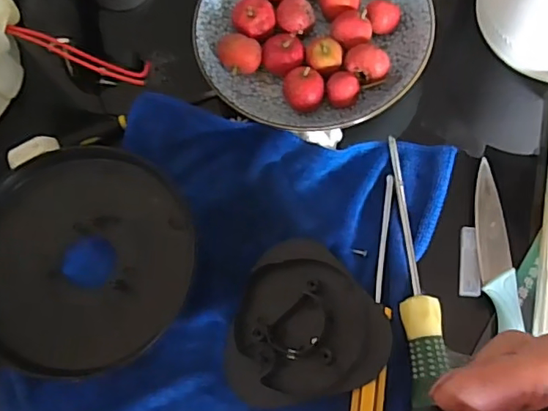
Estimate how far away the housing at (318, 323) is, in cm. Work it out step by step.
Edge pixels: (303, 239), (303, 403)
Real span ≈ 11.0 cm
Span in pixels = 403 − 239 = 164 px
Focal length ≈ 540 px
Depth = focal length × real span ÷ span in pixels = 540 × 11.0 ÷ 164 = 36.2 cm
